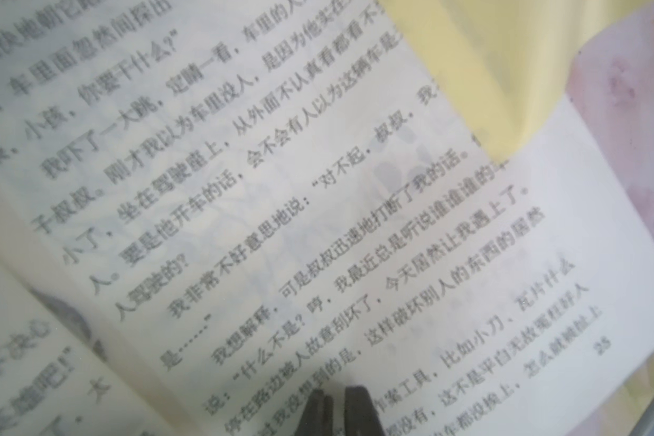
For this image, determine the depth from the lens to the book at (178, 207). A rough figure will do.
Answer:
Looking through the camera, the book at (178, 207) is about 8 cm away.
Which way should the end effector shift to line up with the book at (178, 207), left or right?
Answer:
Measured against the claw, the book at (178, 207) lies left.
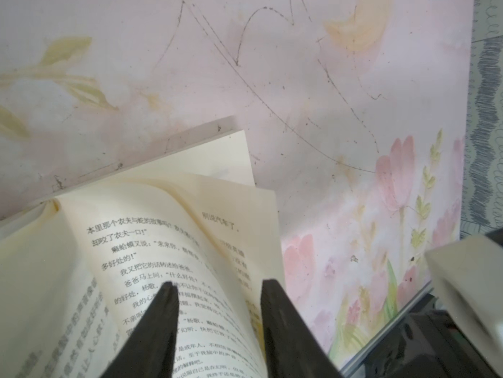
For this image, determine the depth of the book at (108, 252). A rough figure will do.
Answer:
Looking through the camera, the book at (108, 252) is about 15 cm away.
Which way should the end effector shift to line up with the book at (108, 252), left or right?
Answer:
Measured against the claw, the book at (108, 252) lies left.
